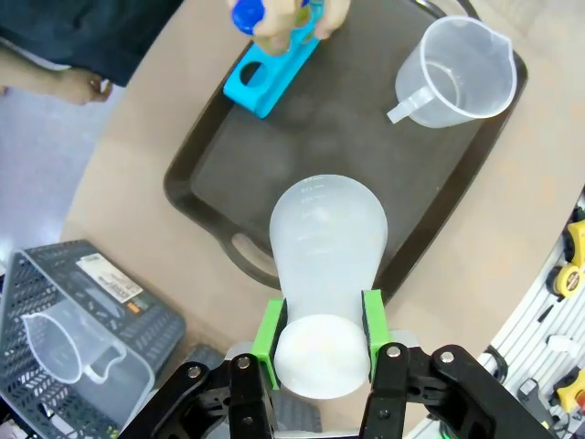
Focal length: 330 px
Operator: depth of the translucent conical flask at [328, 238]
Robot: approx. 17.2 cm
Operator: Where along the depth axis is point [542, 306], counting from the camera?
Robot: approx. 50.7 cm
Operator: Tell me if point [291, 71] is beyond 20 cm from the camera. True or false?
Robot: true
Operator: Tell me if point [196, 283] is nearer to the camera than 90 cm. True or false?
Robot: true
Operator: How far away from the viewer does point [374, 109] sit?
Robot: approx. 35.0 cm
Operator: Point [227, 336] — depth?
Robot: approx. 41.0 cm
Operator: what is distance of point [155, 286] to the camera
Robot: approx. 40.6 cm
